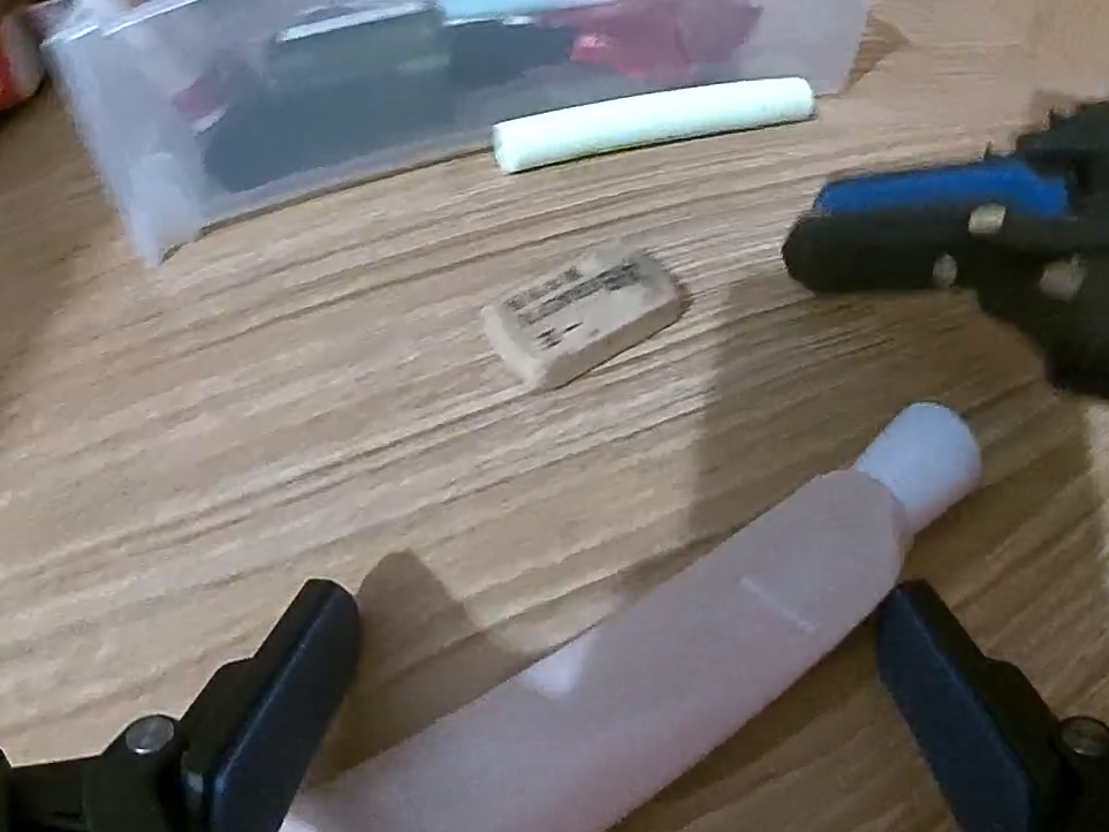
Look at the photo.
Q1. Ranked by vertical place in the image, with rank 1 nearest the top edge, which of the pink squeeze tube or the tan eraser has the higher-numbered rank?
A1. the pink squeeze tube

Q2. With one ping from a sonar on the camera, would it pick up the echo off the pink squeeze tube after the one off the tan eraser?
A2. no

